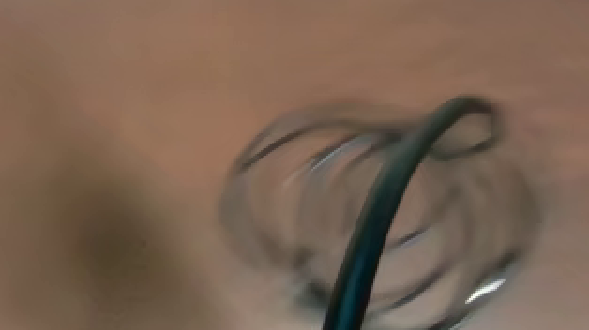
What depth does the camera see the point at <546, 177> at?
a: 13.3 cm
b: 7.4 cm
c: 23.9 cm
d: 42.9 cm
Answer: d: 42.9 cm
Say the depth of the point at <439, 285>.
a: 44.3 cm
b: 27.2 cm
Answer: a: 44.3 cm
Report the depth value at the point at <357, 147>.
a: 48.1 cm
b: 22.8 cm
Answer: a: 48.1 cm
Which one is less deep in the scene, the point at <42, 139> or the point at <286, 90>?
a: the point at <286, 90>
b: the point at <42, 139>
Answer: a: the point at <286, 90>
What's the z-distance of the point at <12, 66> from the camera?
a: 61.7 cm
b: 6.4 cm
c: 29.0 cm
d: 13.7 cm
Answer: a: 61.7 cm
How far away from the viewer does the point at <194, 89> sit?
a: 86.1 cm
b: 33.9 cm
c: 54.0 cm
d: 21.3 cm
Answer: c: 54.0 cm
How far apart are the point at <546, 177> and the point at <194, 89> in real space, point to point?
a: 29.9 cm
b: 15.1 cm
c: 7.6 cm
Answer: a: 29.9 cm
